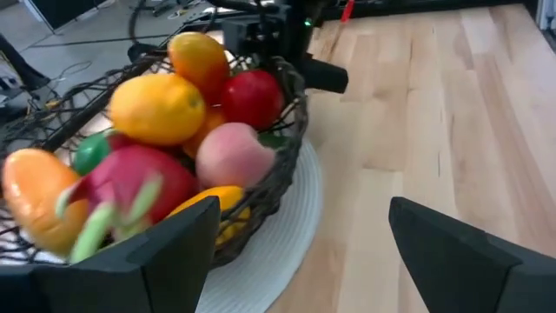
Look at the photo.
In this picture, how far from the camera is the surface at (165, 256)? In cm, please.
Approx. 6.6 cm.
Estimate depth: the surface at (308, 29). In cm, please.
Approx. 28.8 cm.
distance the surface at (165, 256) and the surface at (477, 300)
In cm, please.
Approx. 7.4 cm.
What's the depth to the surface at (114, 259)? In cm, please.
Approx. 5.9 cm.
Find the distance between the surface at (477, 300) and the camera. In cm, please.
Approx. 6.5 cm.
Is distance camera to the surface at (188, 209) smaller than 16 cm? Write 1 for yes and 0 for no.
1
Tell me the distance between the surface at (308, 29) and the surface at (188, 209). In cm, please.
Approx. 25.4 cm.
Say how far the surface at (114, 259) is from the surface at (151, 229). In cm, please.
Approx. 1.7 cm.
